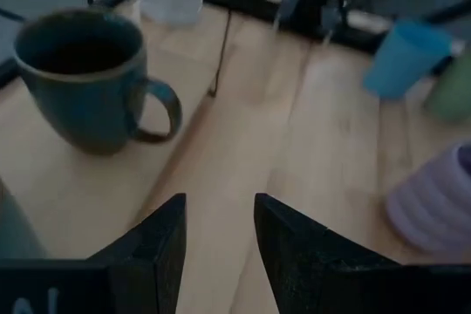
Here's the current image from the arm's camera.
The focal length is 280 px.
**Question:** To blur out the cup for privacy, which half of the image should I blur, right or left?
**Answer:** Left

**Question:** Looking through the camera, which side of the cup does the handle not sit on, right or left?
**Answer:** Left

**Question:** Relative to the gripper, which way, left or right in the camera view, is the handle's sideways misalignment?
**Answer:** Left

